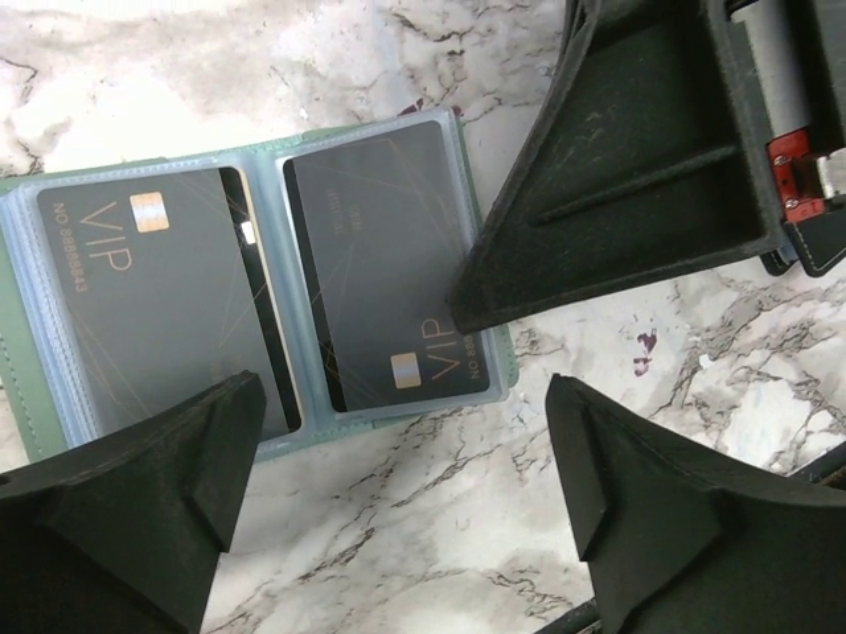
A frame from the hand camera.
- Seen in this image, does the gripper lie left or right of the dark VIP card at (374, 205)?
- right
- Which sideways move, left or right, gets the gripper away from the card holder at (103, 274)?
- right
- would the gripper's fingertips end up beyond the dark VIP card at (374, 205) after going 3cm forward? (yes/no)
- no
